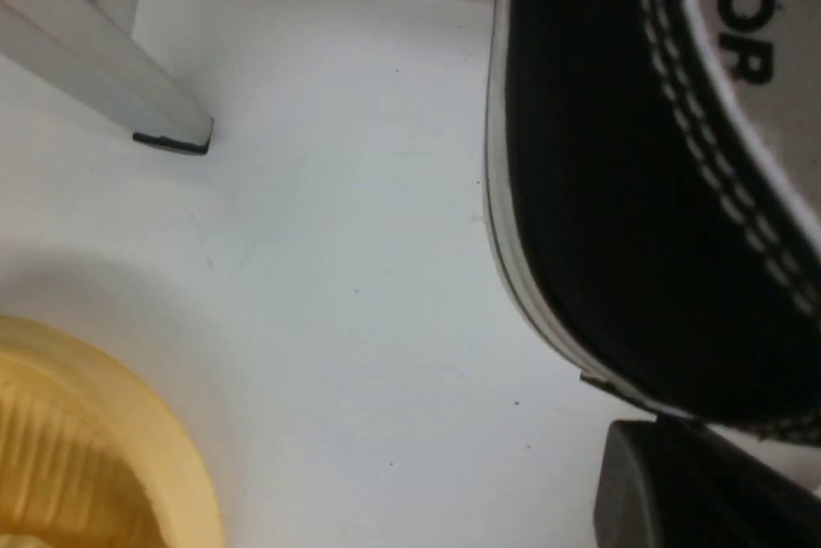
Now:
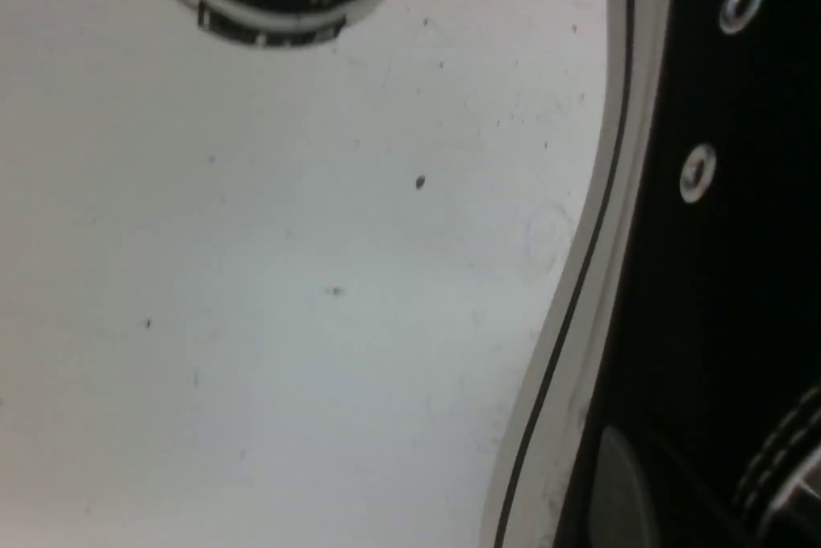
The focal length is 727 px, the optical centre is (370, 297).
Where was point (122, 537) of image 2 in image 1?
out of view
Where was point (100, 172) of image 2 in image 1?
[402, 411]
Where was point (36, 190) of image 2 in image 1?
[338, 428]
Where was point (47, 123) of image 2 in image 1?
[353, 359]
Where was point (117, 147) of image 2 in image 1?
[421, 385]
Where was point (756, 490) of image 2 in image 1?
on the gripper
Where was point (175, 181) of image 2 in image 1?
[480, 423]
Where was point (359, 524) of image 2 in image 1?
out of view
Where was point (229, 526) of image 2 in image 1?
out of view
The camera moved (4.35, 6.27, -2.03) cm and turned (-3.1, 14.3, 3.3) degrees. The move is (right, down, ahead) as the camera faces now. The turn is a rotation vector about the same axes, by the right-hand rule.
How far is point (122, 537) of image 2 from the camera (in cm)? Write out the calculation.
Match in image 1: out of view, so can't triangulate
Estimated depth ≈ 24.0 cm
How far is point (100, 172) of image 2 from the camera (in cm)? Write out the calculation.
Match in image 1: (402, 411)
Lens distortion: small
With the camera's turn undone = (402, 411) rotated by (3.1, -14.3, -3.3) degrees = (224, 376)
Shift in y = 376 - 172 = 204 px
Pixels from centre = 376 - 297 = 79 px
Depth = (focal length * move down - pixels from centre * move ahead) / shift = (727 * 6.27 - 79 * (-2.03)) / 204 = (4558.29 - (-160.37)) / 204 = 4718.66 / 204 = 23.1 cm
